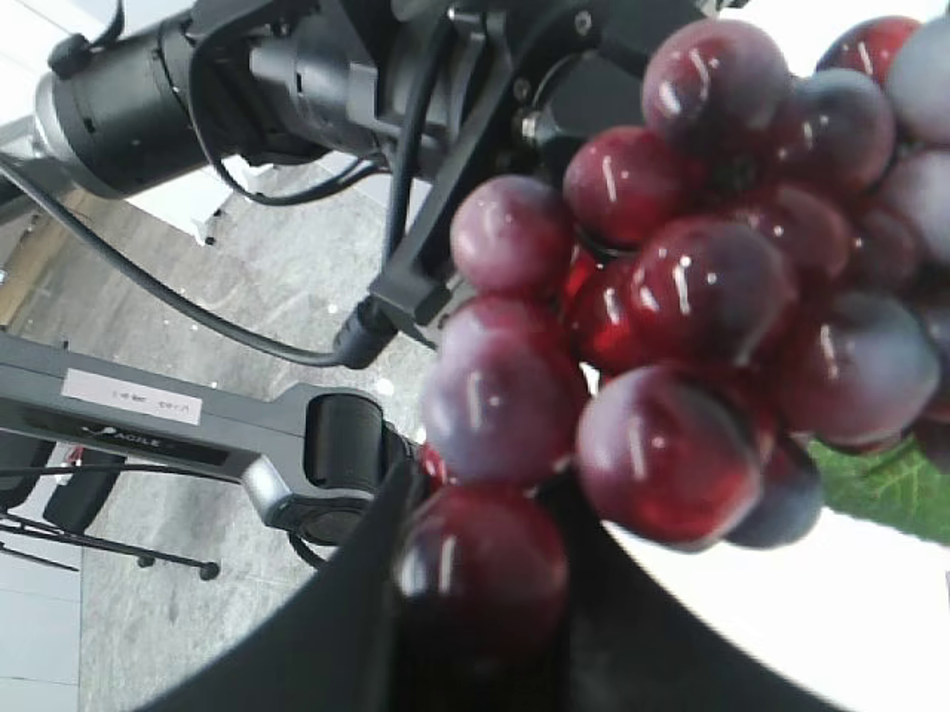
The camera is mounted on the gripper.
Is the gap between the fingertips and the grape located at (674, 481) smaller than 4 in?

yes

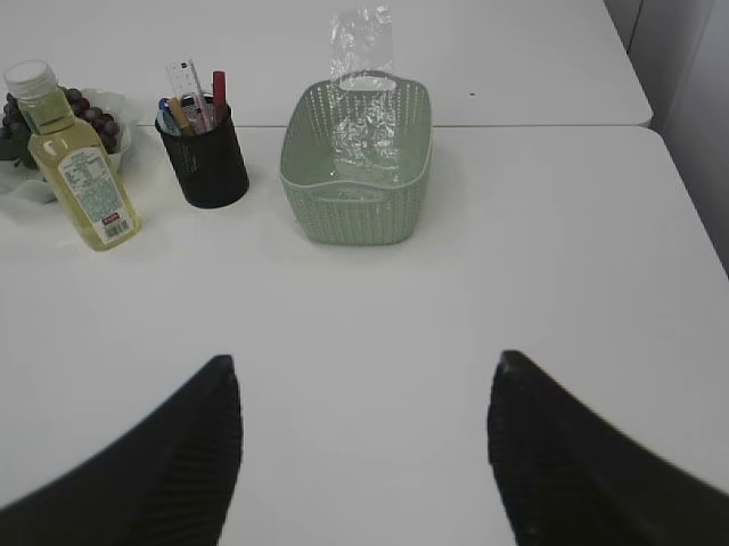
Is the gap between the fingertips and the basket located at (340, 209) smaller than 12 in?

no

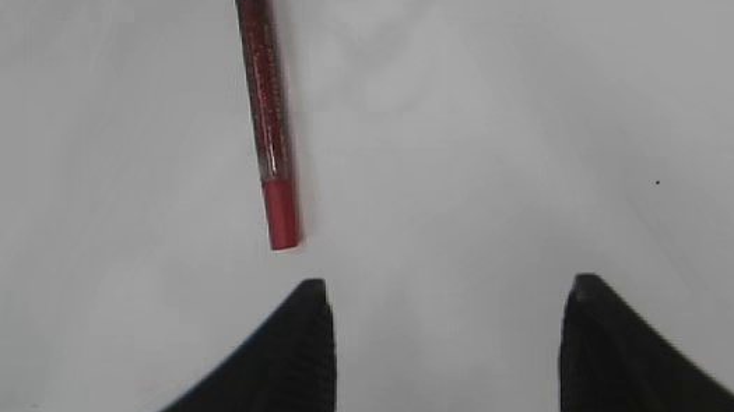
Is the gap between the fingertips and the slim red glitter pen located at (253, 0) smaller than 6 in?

no

